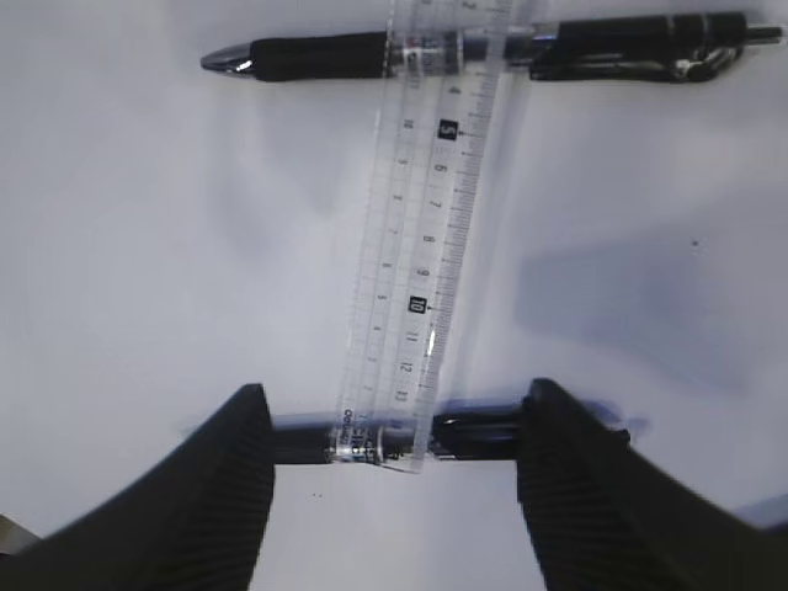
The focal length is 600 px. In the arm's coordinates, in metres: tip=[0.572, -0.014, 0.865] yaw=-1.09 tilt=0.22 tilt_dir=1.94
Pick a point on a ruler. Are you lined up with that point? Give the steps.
Ruler: pixel (421, 246)
Going straight down, the gripper lands at: (432, 276)
Offset right in the picture ~ -0.004 m
Offset up in the picture ~ 0.008 m
Picture right, in the arm's axes = (cos(yaw), sin(yaw)) = (cos(-1.09), sin(-1.09)) = (0.462, -0.887)
Picture up, in the arm's axes = (-sin(yaw), cos(yaw)) = (0.887, 0.462)
Move = offset right * picture right + offset up * picture up = -0.004 * (0.462, -0.887) + 0.008 * (0.887, 0.462) = (0.005, 0.007) m
Target = tip + move = (0.572, -0.014) + (0.005, 0.007) = (0.577, -0.007) m
Distance to move = sqrt(0.005**2 + 0.007**2) = 0.009 m
Lined up (within 0.02 m)? 0.009 < 0.02, so yes
